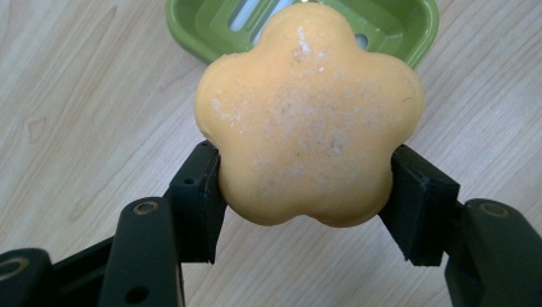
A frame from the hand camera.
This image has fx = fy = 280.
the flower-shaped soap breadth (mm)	65
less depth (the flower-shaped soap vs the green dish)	flower-shaped soap
